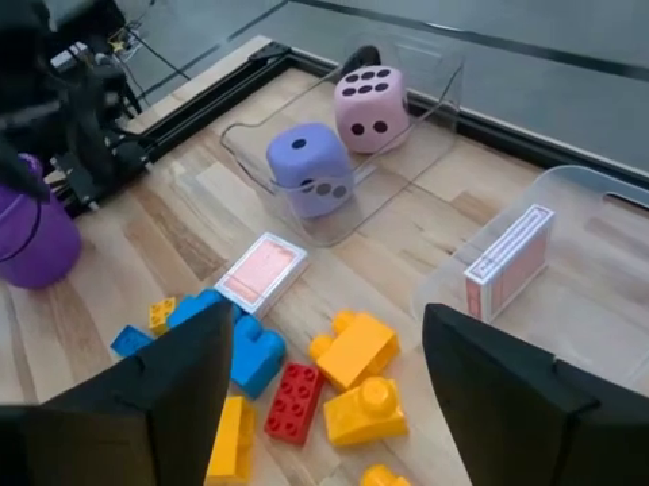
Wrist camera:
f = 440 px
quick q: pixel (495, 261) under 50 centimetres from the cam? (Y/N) Y.
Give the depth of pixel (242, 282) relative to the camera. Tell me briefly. Depth: 47.2 centimetres.
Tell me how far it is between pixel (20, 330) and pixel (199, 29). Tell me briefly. It comes to 345.6 centimetres.
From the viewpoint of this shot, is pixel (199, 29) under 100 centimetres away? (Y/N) N.
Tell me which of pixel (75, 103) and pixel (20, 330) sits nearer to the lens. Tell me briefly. Pixel (75, 103) is closer to the camera.
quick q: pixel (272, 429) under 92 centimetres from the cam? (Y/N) Y.
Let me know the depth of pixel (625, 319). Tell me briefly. 37.3 centimetres.
